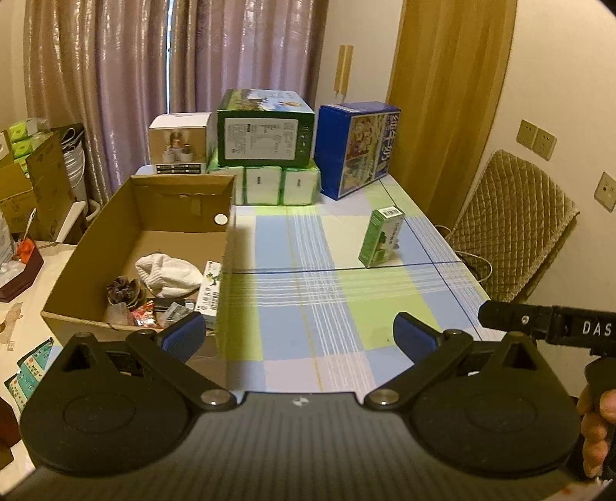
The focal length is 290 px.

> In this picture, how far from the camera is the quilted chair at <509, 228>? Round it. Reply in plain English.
The camera is separated from the quilted chair at <509, 228> by 82 cm.
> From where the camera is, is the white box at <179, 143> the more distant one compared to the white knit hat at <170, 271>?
yep
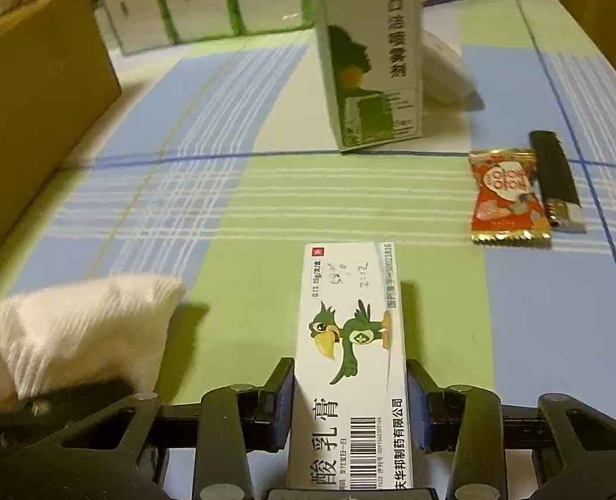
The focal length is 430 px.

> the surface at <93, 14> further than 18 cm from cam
yep
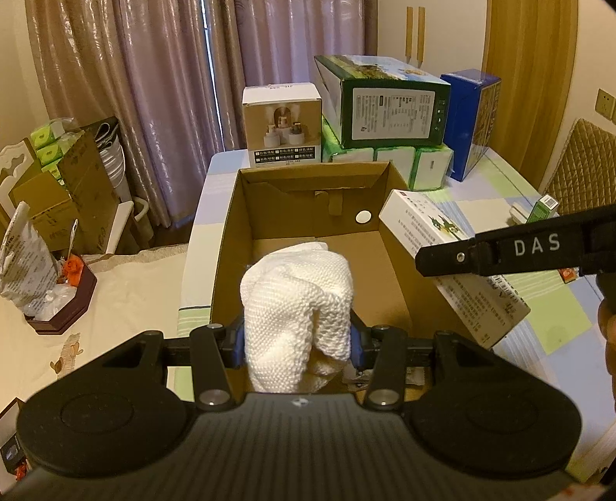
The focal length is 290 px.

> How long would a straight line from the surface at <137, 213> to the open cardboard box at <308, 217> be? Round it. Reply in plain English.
The distance separating the surface at <137, 213> and the open cardboard box at <308, 217> is roughly 138 cm.
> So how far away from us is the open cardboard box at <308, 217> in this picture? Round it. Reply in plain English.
Measured from the camera, the open cardboard box at <308, 217> is 43 cm away.
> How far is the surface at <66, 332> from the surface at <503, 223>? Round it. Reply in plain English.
The surface at <66, 332> and the surface at <503, 223> are 115 cm apart.
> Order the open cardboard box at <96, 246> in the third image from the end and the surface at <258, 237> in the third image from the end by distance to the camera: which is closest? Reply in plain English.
In the depth comparison of the open cardboard box at <96, 246> in the third image from the end and the surface at <258, 237> in the third image from the end, the closer one is the open cardboard box at <96, 246> in the third image from the end.
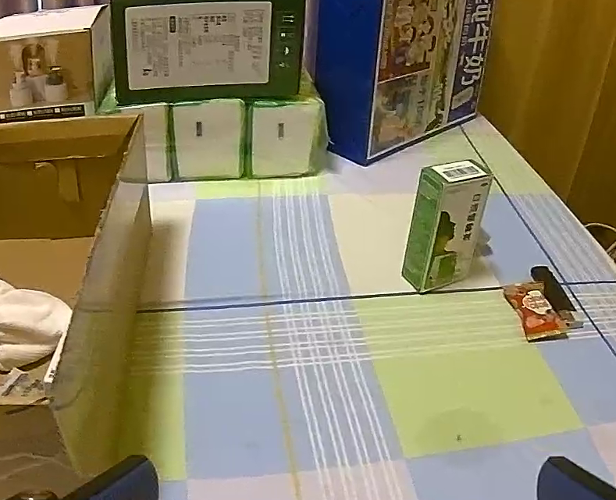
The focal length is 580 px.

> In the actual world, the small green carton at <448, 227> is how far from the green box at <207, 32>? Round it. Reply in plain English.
A string stretched from the small green carton at <448, 227> to the green box at <207, 32> would measure 32 cm.
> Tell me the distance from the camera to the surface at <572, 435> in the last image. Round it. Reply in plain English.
The surface at <572, 435> in the last image has a depth from the camera of 39 cm.
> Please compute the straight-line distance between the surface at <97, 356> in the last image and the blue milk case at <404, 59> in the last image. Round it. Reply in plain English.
Going straight from the surface at <97, 356> in the last image to the blue milk case at <404, 59> in the last image covers 52 cm.
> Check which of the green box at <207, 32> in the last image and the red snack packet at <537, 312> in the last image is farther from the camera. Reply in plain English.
Between the red snack packet at <537, 312> in the last image and the green box at <207, 32> in the last image, the one that lies farther from the camera is the green box.
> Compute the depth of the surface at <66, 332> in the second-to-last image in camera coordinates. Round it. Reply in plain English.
The picture puts the surface at <66, 332> in the second-to-last image at a depth of 61 cm.
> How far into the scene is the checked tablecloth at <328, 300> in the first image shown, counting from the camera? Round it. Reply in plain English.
The picture puts the checked tablecloth at <328, 300> in the first image shown at a depth of 47 cm.
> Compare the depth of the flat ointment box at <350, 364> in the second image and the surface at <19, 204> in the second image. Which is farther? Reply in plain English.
Between the flat ointment box at <350, 364> in the second image and the surface at <19, 204> in the second image, the more distant from the lens is the surface at <19, 204> in the second image.
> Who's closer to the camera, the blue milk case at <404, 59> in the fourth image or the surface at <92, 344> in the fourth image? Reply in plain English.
Looking at the blue milk case at <404, 59> in the fourth image and the surface at <92, 344> in the fourth image, what sits nearer the lens is the surface at <92, 344> in the fourth image.
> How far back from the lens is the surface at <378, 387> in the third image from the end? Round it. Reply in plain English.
As far as I can tell, the surface at <378, 387> in the third image from the end is 13 cm from the camera.
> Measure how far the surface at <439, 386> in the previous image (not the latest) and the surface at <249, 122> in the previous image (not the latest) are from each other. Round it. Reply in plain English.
The estimated distance from the surface at <249, 122> in the previous image (not the latest) to the surface at <439, 386> in the previous image (not the latest) is 48 cm.
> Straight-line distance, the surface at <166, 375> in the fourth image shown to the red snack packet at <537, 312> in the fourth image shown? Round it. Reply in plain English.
The surface at <166, 375> in the fourth image shown and the red snack packet at <537, 312> in the fourth image shown are 32 cm apart.
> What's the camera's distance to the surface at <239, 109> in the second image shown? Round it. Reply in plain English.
As far as I can tell, the surface at <239, 109> in the second image shown is 33 cm from the camera.
